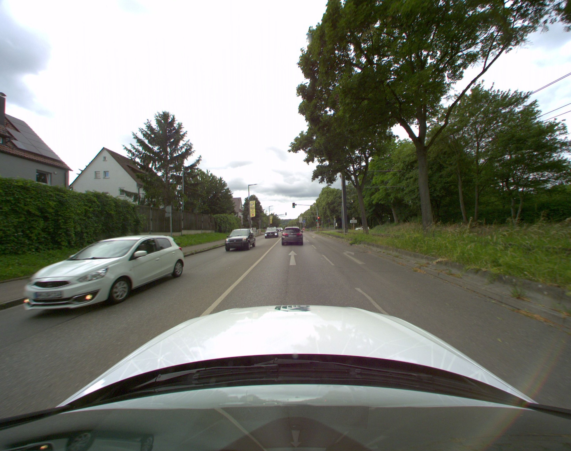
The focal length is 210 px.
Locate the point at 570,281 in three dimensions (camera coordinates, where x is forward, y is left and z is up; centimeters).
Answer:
(373, -491, -100)

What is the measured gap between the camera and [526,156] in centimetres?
1579

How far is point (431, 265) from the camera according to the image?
7.04 meters

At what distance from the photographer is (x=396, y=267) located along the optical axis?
7.63 metres

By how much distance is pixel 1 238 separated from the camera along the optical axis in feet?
26.5

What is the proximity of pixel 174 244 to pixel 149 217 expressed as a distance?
40.5 feet

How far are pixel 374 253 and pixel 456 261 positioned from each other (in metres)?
5.12

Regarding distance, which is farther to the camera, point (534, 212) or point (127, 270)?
point (534, 212)

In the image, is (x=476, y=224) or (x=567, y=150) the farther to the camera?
(x=476, y=224)

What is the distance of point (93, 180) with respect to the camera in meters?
31.5

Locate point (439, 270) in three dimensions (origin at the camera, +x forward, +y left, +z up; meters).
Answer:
(6.29, -4.42, -1.35)

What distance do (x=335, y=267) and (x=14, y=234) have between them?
12532 mm

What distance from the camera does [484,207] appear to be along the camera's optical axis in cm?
2240

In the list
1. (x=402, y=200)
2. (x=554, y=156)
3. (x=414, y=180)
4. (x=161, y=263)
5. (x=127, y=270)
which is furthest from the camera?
(x=402, y=200)

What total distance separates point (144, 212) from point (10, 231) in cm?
874

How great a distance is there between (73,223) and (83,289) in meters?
8.80

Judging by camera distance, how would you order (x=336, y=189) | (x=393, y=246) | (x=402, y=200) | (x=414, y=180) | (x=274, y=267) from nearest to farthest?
1. (x=274, y=267)
2. (x=393, y=246)
3. (x=414, y=180)
4. (x=402, y=200)
5. (x=336, y=189)

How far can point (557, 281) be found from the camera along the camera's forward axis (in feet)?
12.9

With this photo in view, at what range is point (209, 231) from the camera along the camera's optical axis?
98.7 feet

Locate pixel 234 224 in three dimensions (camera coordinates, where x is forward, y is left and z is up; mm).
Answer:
(39875, 10277, -33)

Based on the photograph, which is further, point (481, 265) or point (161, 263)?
point (161, 263)

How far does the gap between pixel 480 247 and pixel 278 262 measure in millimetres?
6656

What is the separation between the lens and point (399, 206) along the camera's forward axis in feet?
123
